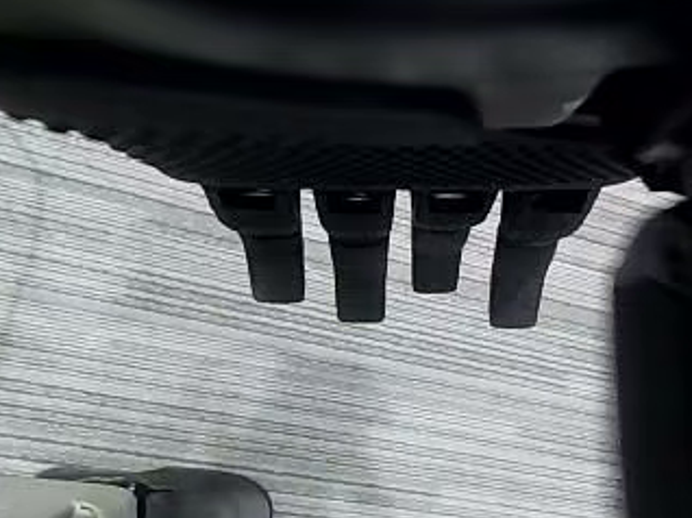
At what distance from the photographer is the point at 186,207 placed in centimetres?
59.6

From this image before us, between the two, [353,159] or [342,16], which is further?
[353,159]

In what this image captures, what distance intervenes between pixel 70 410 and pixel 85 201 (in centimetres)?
17.2

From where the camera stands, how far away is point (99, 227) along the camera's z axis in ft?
1.900

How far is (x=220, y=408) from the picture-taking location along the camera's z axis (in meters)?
0.570

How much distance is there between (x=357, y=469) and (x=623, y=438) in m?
0.508

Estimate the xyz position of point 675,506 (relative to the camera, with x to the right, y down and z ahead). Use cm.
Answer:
(5.1, 3.8, 9.5)

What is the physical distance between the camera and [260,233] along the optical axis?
0.479 feet

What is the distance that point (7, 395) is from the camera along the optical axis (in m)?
0.544

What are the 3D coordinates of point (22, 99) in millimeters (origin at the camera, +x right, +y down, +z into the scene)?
(-32, -16, 71)

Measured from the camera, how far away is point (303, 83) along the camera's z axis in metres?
0.064

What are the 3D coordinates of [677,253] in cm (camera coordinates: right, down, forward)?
(5.0, -0.1, 9.6)

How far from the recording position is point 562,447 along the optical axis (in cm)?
63.4

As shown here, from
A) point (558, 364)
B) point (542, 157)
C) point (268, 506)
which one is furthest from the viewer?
point (558, 364)

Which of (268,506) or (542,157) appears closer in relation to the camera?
(542,157)

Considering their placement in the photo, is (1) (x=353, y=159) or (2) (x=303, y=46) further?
(1) (x=353, y=159)

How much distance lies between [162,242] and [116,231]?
0.037m

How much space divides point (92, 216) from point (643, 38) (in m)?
0.574

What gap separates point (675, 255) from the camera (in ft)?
0.315

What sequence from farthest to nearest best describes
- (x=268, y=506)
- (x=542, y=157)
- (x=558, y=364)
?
1. (x=558, y=364)
2. (x=268, y=506)
3. (x=542, y=157)

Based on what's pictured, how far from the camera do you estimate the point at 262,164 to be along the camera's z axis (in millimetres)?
87

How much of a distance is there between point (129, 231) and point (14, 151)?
0.356 feet

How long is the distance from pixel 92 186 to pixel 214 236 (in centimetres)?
10.5
